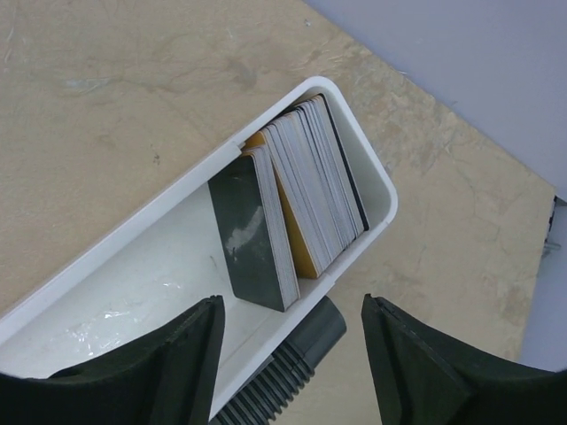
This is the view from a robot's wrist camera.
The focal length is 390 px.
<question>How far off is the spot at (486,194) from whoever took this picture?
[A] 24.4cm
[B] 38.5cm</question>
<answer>[B]</answer>
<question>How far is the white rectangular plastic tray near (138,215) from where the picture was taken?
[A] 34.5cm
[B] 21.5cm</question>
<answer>[B]</answer>
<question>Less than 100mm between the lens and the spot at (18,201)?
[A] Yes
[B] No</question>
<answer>[B]</answer>
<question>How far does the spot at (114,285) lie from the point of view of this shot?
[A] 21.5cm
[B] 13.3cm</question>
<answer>[A]</answer>
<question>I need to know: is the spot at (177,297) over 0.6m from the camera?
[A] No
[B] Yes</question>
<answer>[A]</answer>
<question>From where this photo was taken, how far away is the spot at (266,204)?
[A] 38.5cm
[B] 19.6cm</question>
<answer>[B]</answer>
